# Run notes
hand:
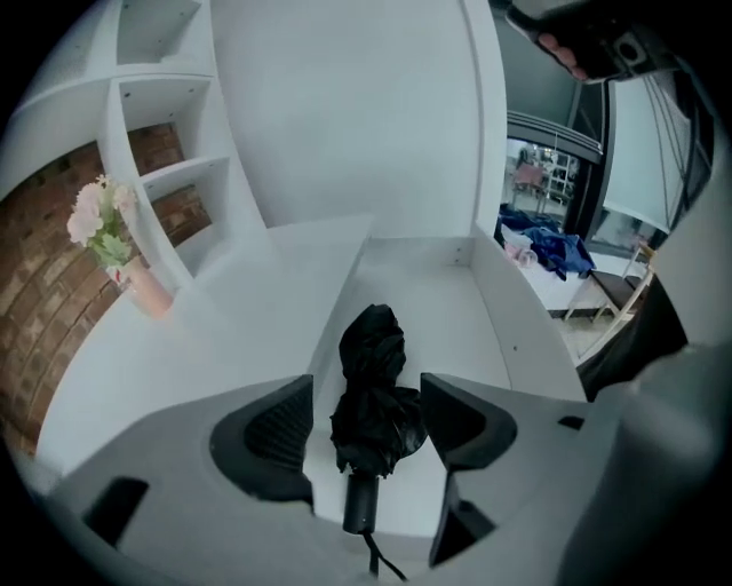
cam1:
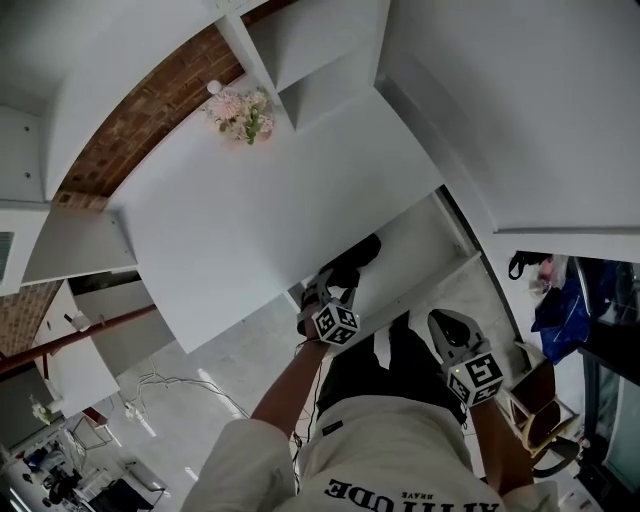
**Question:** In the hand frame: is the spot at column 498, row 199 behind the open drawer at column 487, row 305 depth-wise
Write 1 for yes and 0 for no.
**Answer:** 1

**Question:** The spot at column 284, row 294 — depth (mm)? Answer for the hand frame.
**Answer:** 221 mm

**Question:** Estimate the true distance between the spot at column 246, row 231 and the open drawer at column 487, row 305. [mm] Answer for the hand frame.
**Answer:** 707 mm

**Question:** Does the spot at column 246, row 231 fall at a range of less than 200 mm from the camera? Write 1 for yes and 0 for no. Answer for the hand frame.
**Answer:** 0

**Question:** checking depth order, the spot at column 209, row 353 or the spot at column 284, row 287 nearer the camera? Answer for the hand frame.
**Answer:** the spot at column 209, row 353

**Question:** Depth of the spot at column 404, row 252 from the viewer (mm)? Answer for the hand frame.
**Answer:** 434 mm

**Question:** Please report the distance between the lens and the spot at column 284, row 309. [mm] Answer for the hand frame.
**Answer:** 200 mm

